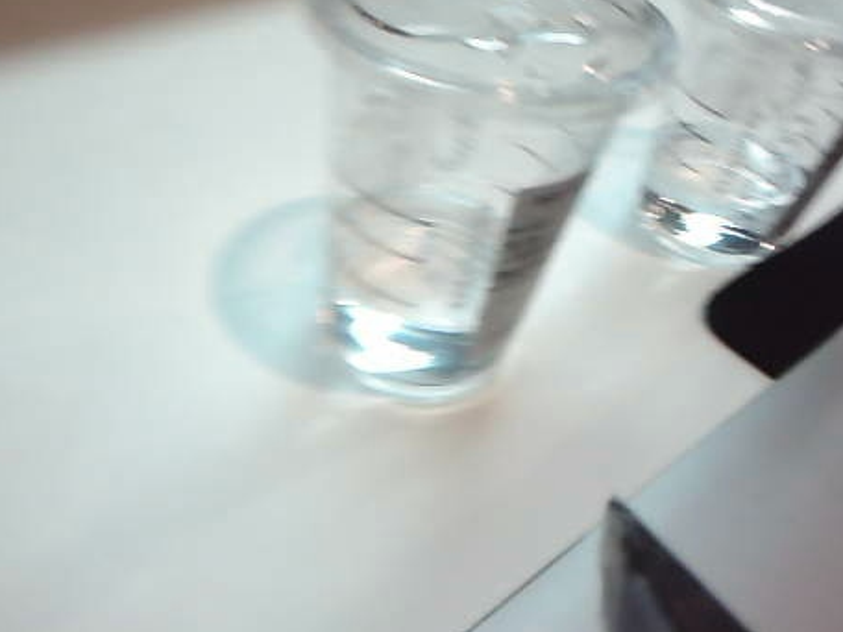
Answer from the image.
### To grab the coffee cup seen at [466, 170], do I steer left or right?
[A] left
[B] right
[B] right

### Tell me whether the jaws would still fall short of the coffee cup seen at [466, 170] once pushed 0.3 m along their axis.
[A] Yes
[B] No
[B] No

